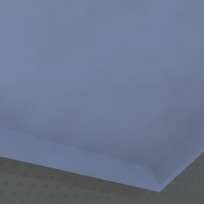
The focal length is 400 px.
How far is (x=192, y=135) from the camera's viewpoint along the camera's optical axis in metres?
0.255

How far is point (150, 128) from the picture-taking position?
24.3 centimetres

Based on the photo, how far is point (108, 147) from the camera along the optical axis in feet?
0.799

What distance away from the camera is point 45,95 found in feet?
0.654

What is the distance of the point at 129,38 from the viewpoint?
0.191 m

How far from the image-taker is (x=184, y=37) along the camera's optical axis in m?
0.201

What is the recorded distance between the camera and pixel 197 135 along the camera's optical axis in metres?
0.252

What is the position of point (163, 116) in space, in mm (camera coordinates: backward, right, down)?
(-239, 37, 9)

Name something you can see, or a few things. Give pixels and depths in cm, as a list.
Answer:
- tray (80, 22): 17.6 cm

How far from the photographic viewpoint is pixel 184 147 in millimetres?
257
